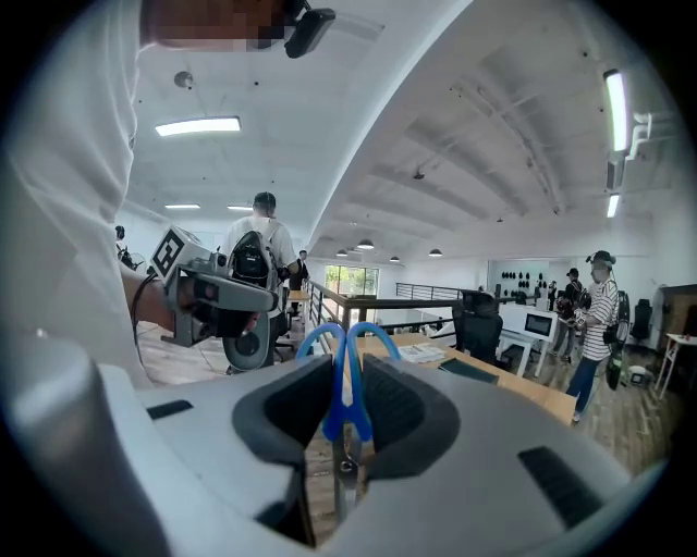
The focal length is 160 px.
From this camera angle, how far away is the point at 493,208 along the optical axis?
394.2 centimetres

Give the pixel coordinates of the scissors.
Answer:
(344, 384)

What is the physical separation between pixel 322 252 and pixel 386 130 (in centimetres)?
585.2

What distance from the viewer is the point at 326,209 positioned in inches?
88.48

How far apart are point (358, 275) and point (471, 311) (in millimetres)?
5489

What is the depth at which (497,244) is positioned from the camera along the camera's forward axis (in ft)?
14.970

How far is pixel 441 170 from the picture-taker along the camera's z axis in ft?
9.707

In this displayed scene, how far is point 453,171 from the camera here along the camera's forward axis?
9.453 feet

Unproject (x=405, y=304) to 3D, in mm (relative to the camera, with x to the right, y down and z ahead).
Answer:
(533, 273, 1475)

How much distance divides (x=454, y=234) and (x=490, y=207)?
6.886ft

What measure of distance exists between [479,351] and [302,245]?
5.466m

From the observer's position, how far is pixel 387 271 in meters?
6.890

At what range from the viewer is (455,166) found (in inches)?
107.03

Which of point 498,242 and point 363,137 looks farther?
point 498,242

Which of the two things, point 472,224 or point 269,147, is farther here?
point 472,224

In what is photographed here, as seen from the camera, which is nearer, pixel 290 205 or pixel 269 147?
pixel 269 147

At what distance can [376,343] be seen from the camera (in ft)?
3.529

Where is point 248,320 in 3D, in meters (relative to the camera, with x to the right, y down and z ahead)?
(-0.139, 0.064, 0.205)
